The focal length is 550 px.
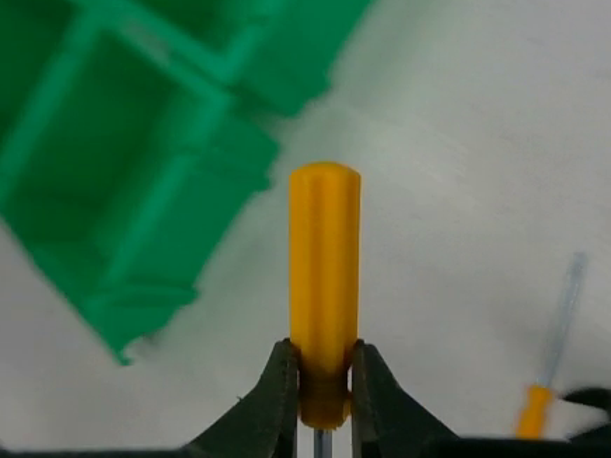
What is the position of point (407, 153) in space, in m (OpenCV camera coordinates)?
(0.057, -0.042, 0.310)

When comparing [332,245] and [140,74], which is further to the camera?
[140,74]

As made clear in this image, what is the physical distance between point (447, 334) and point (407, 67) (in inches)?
5.97

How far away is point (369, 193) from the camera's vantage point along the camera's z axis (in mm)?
317

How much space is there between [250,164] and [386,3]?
0.406 ft

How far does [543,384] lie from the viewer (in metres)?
0.259

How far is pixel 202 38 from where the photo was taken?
1.253 ft

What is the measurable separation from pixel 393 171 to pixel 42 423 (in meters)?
0.321

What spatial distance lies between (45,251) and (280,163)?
6.65 inches

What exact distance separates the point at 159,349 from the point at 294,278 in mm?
267

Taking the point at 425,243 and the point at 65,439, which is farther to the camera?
the point at 65,439

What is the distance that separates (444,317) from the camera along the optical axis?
0.286 metres

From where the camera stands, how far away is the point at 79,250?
39.5 centimetres

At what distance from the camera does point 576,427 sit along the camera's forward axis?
249 millimetres

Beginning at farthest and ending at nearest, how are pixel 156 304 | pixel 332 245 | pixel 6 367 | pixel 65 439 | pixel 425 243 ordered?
1. pixel 6 367
2. pixel 65 439
3. pixel 156 304
4. pixel 425 243
5. pixel 332 245

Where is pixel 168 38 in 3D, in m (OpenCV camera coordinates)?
(-0.069, -0.096, 0.288)

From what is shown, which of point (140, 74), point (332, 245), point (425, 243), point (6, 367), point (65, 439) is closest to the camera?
point (332, 245)

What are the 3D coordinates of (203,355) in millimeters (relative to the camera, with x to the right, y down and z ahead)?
(-65, 82, 354)

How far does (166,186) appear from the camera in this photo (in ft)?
0.936

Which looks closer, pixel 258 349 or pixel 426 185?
pixel 426 185

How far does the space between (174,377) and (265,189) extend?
0.138m

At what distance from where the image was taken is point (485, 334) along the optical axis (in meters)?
0.275

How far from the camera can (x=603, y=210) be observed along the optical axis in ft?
0.849
